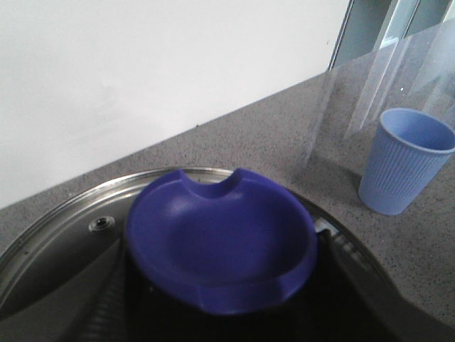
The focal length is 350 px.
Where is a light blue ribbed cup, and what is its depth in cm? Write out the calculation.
Position in the image: (402, 164)
Edge pixels: (392, 214), (424, 113)
Span in the image = sqrt((424 - 392)^2 + (214 - 113)^2) = 106 px
Real span ≈ 11.9 cm
Distance from the camera = focal length * real span / span in the image = 350 * 11.9 / 106 = 39.3 cm
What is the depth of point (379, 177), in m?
0.387
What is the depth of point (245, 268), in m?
0.107
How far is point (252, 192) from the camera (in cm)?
12.7
